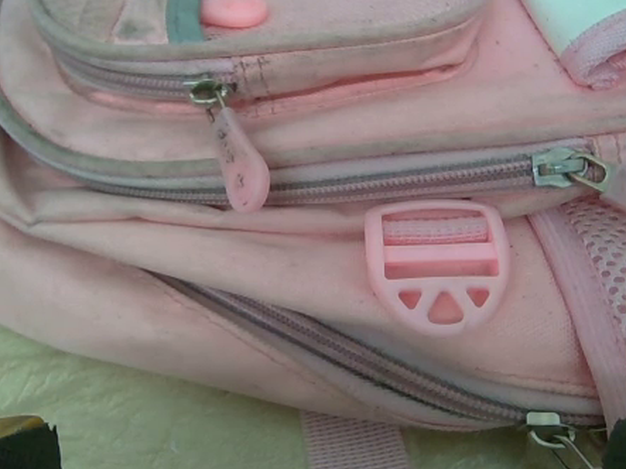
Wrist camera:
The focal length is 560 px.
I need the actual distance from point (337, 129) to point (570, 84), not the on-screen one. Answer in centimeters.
6.5 cm

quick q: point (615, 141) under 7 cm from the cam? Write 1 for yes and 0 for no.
0

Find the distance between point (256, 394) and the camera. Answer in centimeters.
15.2 cm

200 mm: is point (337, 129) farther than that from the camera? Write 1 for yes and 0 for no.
0

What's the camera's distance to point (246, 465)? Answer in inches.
5.8 in

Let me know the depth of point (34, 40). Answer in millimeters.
185 mm

